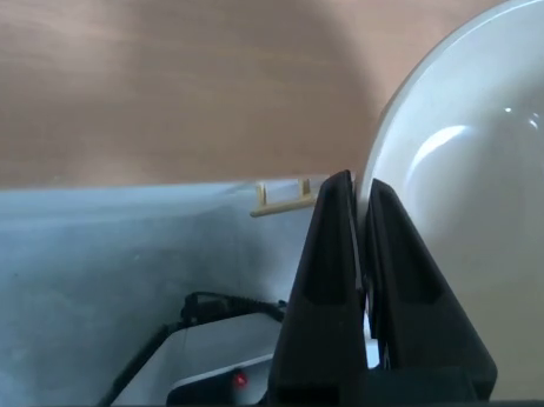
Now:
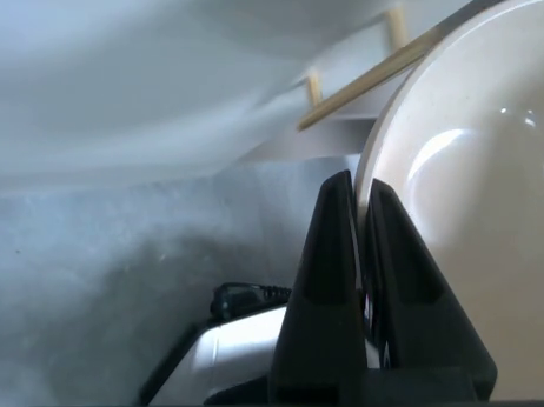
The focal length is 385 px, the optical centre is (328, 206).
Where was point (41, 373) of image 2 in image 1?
[25, 375]
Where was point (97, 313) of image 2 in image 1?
[78, 324]
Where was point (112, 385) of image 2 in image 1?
[87, 388]
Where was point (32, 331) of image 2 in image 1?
[19, 338]
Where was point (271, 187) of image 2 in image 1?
[242, 216]
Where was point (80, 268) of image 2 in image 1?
[66, 284]
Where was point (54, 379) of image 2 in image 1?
[36, 381]
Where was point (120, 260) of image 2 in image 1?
[102, 278]
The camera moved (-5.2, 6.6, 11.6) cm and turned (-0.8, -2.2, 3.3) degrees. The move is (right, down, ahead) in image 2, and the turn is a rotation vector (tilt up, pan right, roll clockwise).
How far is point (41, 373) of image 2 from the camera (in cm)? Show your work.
Same point in image 1: (25, 375)
Lens distortion: too large to triangulate
Estimated depth ~ 65.3 cm
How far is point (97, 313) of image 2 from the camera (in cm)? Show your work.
Same point in image 1: (78, 324)
Lens distortion: small
Corrected for the turn = (78, 324) rotated by (0.8, 2.2, -3.3) degrees = (106, 329)
Disparity in y = 329 - 313 = 16 px
Pixels from centre = 329 - 206 = 123 px
Depth = (focal length * move down - pixels from centre * move ahead) / disparity = (385 * 6.6 - 123 * 11.6) / 16 = (2541 - 1426.8) / 16 = 1114.2 / 16 = 69.6 cm
